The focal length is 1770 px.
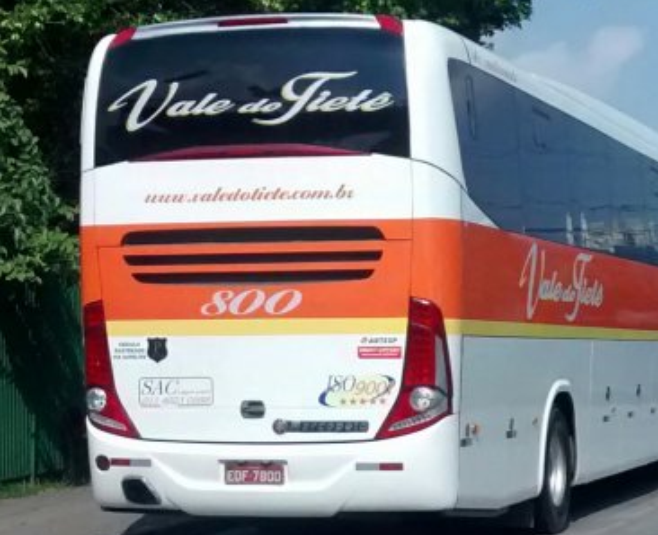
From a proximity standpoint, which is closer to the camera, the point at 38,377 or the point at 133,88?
the point at 133,88

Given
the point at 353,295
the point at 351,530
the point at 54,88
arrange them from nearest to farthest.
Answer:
the point at 353,295
the point at 351,530
the point at 54,88

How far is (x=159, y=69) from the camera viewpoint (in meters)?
12.9

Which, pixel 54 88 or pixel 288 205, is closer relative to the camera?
pixel 288 205

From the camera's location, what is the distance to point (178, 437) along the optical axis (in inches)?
498

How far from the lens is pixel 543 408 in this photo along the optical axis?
14.6 m

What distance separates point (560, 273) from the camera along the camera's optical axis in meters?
15.2

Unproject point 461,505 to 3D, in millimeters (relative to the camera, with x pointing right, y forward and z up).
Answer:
(938, 12549, -1690)

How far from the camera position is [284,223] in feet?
40.9

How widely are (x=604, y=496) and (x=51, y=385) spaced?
600 centimetres

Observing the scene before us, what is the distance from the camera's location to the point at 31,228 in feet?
52.2

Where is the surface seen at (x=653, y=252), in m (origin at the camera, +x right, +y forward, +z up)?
(3.54, 19.17, 0.17)

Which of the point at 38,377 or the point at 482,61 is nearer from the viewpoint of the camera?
the point at 482,61

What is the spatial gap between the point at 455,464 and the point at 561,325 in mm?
3188

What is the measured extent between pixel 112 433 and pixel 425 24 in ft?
12.3

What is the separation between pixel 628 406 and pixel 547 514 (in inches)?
127

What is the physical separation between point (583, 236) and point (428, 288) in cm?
415

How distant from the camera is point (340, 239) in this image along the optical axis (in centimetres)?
1239

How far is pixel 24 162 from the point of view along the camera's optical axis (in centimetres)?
1620

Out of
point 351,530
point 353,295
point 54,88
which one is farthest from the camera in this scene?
point 54,88

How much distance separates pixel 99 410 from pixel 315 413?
1.68 metres

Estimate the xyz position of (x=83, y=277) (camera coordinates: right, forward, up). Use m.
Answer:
(-1.80, 13.08, -0.07)

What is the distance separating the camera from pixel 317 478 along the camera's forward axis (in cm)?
1232
